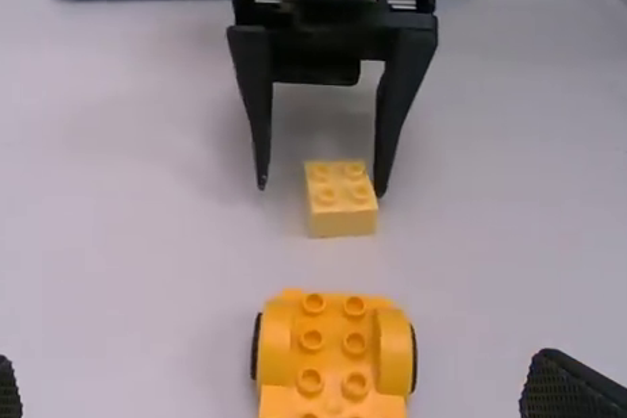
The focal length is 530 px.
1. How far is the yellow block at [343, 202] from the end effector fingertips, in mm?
From the fingertips, the distance to the yellow block at [343, 202] comes to 168 mm.
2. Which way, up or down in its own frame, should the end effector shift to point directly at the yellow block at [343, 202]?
For pointing at the yellow block at [343, 202], the required vertical shift in the end effector's frame is down.
